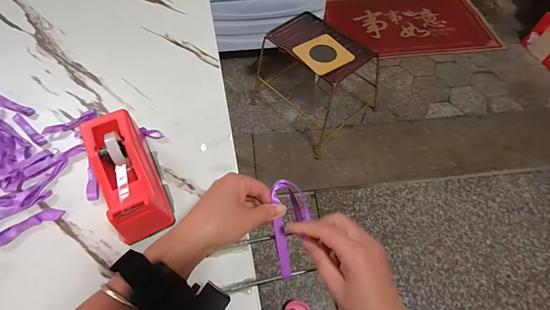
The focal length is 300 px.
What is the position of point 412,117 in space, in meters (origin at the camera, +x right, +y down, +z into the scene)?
(0.662, -0.182, 1.427)

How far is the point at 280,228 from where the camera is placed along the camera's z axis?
1.093 feet

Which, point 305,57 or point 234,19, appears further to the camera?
point 234,19

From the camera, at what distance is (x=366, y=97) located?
1466 millimetres

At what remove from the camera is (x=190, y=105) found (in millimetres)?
468

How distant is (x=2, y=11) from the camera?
593 mm

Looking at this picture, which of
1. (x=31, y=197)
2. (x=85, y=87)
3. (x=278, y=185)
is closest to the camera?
(x=278, y=185)

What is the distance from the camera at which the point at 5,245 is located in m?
0.355

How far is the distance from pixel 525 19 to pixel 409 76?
875 millimetres

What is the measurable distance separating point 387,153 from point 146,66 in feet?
3.542

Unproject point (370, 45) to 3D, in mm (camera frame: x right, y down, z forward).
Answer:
(536, -615, 1662)

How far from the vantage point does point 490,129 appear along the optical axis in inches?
54.06

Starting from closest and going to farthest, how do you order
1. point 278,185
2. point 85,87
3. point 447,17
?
point 278,185 < point 85,87 < point 447,17

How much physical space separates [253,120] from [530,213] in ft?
3.907

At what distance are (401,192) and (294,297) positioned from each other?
589 mm

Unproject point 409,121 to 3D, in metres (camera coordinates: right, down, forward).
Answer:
(0.645, -0.163, 1.420)

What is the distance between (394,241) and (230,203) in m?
0.969

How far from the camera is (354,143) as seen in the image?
1.314 metres

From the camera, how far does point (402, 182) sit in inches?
48.37

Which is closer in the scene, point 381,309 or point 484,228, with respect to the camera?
point 381,309

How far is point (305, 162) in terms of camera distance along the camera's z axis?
50.27 inches

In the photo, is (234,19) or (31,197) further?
(234,19)

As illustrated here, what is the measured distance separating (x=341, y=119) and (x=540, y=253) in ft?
2.935
